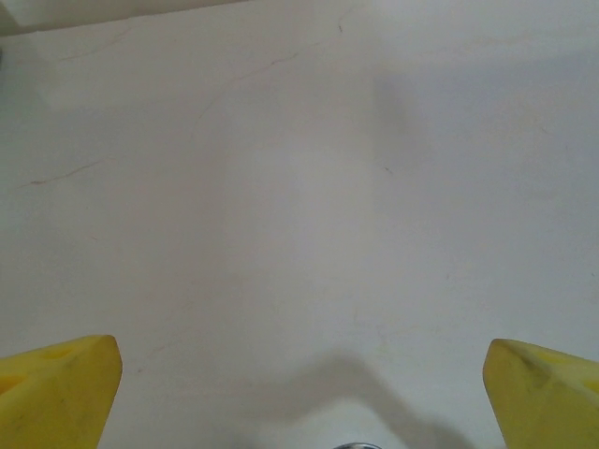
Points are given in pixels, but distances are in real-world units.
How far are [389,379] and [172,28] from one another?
1.190 feet

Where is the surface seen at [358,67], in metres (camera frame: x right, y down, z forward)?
(0.045, -0.115, 0.268)

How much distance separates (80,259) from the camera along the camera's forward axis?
19.9 cm

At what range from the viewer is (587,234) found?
0.164 m

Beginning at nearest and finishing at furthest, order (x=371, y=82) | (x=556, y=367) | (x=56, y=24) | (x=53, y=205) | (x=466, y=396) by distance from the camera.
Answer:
(x=556, y=367) < (x=466, y=396) < (x=53, y=205) < (x=371, y=82) < (x=56, y=24)

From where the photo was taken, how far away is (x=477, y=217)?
7.02 inches

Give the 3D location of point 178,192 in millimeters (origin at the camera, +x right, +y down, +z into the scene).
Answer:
(-71, -19, 218)

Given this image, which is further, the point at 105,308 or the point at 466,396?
the point at 105,308

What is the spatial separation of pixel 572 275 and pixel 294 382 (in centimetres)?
12.5

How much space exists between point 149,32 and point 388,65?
24.0 centimetres

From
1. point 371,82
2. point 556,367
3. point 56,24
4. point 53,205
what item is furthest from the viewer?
point 56,24

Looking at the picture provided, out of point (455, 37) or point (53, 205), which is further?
point (455, 37)

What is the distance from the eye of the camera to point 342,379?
0.144 meters

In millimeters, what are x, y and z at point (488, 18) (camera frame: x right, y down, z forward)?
(148, -160, 282)

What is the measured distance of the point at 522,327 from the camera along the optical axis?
14.5cm

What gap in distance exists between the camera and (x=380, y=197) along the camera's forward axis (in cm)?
19.4

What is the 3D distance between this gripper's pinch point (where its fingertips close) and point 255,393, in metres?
0.064

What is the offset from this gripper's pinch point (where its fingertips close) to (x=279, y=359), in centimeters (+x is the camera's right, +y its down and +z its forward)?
(-0.9, 2.2, 5.8)

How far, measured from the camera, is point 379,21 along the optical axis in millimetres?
303

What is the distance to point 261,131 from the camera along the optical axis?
24.0cm

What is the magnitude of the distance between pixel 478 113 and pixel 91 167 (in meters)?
0.250

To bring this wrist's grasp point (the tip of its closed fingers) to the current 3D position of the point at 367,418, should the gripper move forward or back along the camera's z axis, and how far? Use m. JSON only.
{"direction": "forward", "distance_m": 0.040}

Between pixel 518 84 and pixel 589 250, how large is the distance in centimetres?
12.4

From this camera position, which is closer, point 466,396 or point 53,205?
point 466,396

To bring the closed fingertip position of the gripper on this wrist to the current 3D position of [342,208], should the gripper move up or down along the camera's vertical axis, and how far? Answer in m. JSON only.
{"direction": "up", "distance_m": 0.042}

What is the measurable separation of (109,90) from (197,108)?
0.093 meters

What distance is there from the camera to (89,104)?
0.292 meters
